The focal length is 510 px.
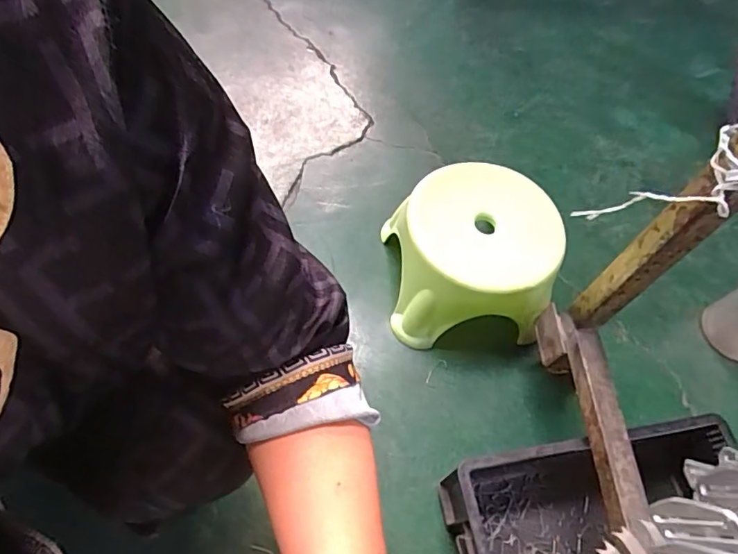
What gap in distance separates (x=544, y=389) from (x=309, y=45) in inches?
31.55

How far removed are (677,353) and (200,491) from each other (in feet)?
2.454

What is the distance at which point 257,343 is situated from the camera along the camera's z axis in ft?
0.955

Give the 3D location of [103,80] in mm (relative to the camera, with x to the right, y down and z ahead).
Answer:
(-86, -63, 165)

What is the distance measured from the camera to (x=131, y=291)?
21.1 cm

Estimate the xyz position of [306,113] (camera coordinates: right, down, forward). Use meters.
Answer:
(-0.117, -0.303, 0.949)

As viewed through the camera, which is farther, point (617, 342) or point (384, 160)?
point (384, 160)

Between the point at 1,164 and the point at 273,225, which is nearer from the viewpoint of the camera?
the point at 1,164

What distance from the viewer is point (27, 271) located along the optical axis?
0.181 meters

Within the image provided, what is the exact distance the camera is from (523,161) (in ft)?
3.219

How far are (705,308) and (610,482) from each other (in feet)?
1.459

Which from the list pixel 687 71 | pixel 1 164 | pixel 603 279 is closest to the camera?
pixel 1 164

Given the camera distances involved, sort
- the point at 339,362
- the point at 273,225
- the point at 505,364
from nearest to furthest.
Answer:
the point at 273,225
the point at 339,362
the point at 505,364

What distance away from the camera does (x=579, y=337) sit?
0.588 m

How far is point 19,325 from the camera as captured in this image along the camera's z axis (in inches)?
7.73

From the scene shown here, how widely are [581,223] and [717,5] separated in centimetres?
81.3

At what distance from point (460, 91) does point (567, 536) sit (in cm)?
81.9

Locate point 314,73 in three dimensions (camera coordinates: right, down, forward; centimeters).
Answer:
(-10.7, -40.1, 100.7)

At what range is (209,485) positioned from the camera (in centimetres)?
32.4

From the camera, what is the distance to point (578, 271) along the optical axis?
846mm

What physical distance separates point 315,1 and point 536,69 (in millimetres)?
506

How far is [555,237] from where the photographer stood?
661 mm

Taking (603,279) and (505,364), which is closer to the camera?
(603,279)
